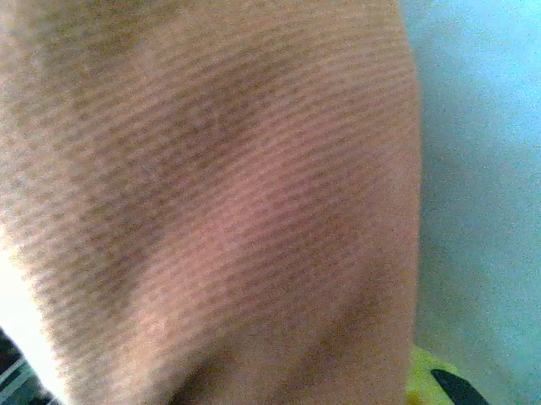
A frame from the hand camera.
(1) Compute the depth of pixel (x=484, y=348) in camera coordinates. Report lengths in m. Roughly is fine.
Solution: 0.07 metres
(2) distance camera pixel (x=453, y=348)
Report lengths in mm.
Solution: 76 millimetres
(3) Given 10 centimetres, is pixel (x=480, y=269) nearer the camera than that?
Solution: Yes
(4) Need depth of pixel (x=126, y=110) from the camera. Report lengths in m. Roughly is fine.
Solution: 0.05 metres
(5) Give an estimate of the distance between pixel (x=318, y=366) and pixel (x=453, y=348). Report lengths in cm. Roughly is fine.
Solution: 4 centimetres
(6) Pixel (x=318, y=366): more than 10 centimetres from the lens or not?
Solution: No
